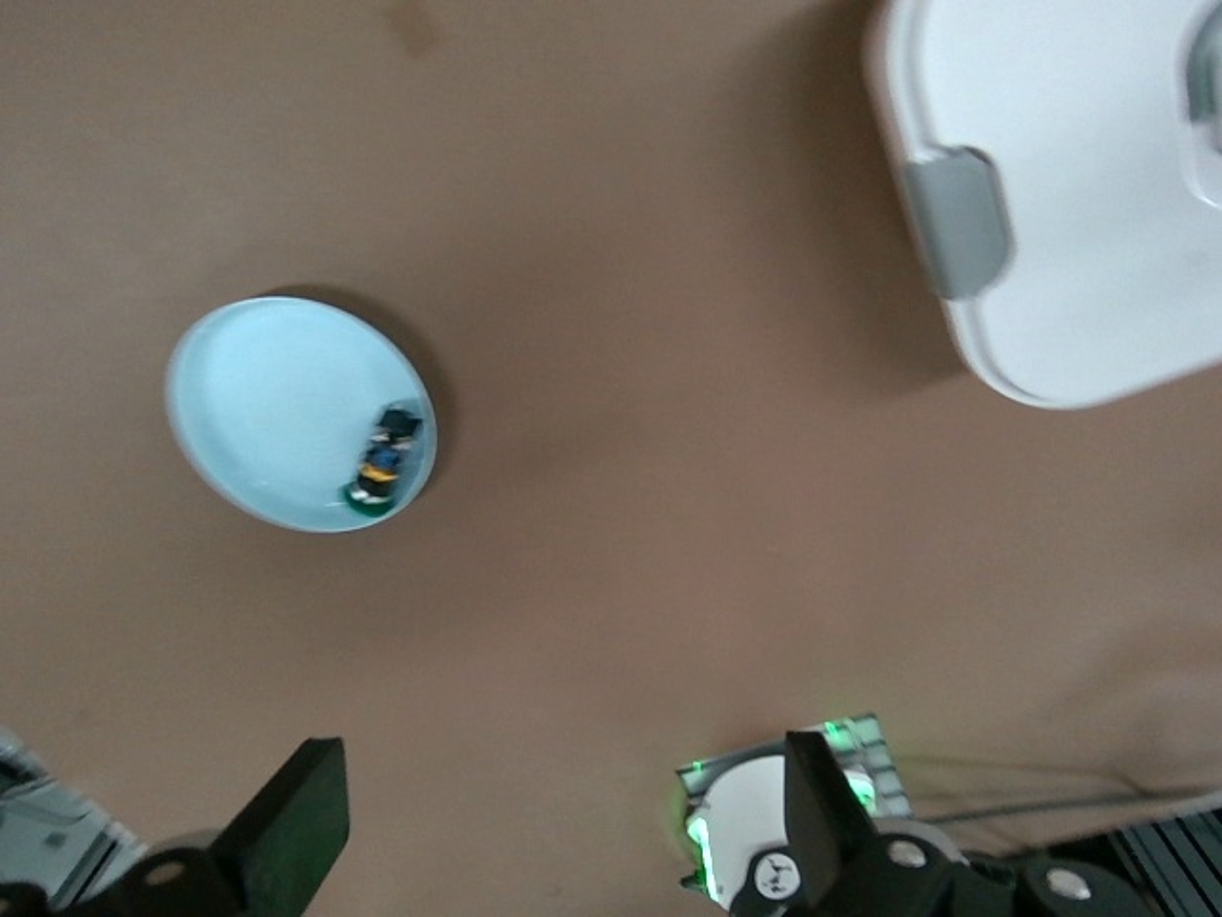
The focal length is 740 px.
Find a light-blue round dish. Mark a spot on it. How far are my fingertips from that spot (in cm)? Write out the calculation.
Where the fingertips would meet: pixel (570, 746), depth ≈ 16.4 cm
Light-blue round dish: pixel (281, 383), depth ≈ 52.9 cm
Forward = object depth − fingertip depth = 52.9 − 16.4 = 36.5 cm
Right of the fingertips ≈ -23.1 cm
Down from the fingertips ≈ -12.2 cm
Straight-line distance = √(forward² + right² + down²) = √(36.5² + (-23.1)² + (-12.2)²) = 44.9 cm
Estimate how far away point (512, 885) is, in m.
0.815
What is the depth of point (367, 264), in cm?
48.9
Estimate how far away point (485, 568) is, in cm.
60.6
